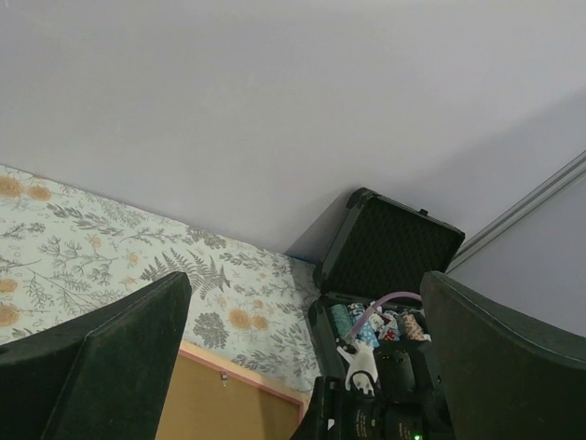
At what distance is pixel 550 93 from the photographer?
68.2cm

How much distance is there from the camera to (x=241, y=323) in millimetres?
662

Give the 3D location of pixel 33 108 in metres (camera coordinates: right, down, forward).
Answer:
(-0.340, -0.146, 0.540)

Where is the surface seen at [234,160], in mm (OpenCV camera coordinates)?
(-94, -96, 660)

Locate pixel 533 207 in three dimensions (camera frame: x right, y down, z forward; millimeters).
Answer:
(545, -28, 875)

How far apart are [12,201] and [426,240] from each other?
2.357ft

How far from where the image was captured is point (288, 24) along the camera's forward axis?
51.9 centimetres

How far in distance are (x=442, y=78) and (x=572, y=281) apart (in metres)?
0.505

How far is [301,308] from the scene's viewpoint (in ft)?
2.535

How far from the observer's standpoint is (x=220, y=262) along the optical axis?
0.726 m

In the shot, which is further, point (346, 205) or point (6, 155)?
point (346, 205)

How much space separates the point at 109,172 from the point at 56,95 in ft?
0.447

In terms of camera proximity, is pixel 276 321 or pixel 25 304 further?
pixel 276 321

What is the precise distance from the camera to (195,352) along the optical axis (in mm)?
569

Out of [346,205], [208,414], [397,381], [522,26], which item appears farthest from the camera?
[346,205]

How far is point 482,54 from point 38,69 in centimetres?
61.4

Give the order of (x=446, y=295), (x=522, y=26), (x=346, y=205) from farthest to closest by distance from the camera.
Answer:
(x=346, y=205), (x=522, y=26), (x=446, y=295)

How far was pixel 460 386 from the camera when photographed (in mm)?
108

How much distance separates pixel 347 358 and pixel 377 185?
0.359 m

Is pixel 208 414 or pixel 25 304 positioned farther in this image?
pixel 208 414

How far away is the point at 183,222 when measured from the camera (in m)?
0.735

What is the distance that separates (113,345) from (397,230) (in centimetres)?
72.9

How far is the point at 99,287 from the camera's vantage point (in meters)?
0.555
